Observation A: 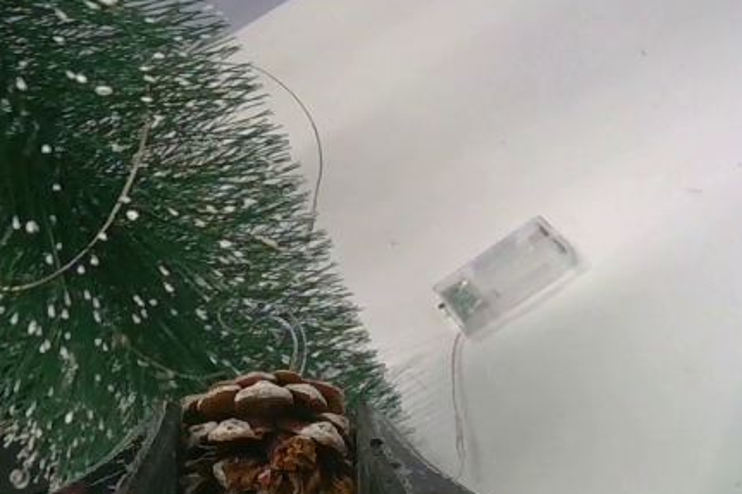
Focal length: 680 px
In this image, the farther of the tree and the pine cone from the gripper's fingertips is the tree.
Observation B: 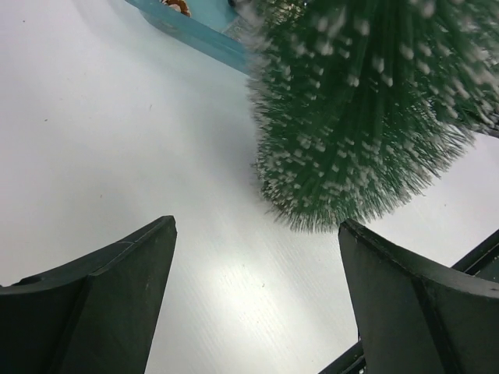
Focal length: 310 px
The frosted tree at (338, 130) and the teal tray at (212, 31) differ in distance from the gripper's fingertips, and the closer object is the frosted tree.
